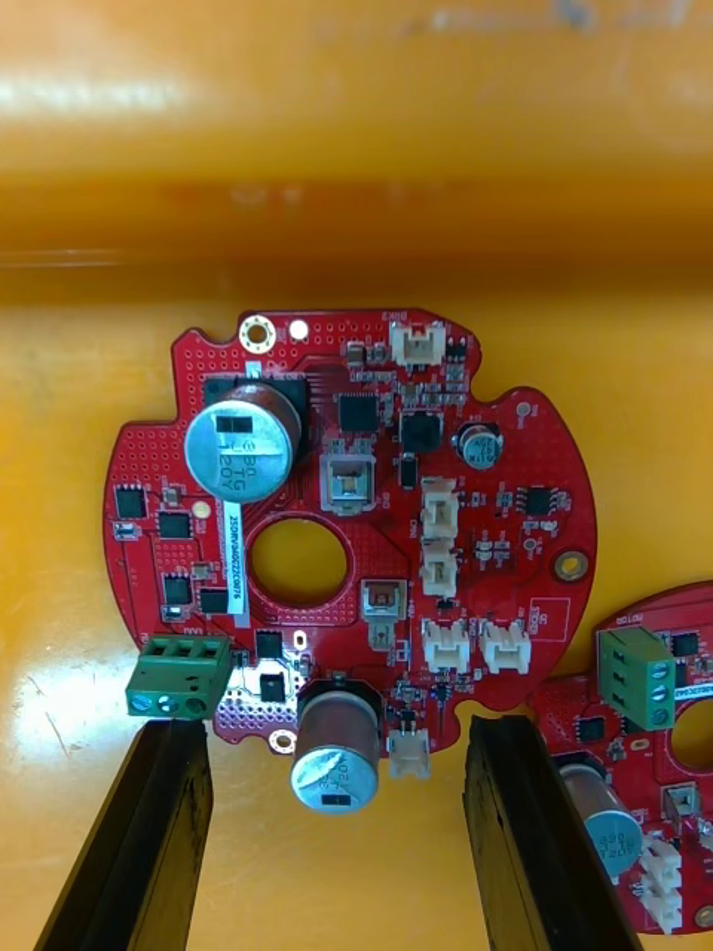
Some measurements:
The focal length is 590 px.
Query: To bring the green terminal block seen at (174, 678) to the middle of the view, should the image content be dragged left or right?
Result: Right.
Query: If the gripper ignored the item closer to the image's top edge, which of the capacitor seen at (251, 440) or the green terminal block seen at (174, 678) would it pick?
Result: The green terminal block.
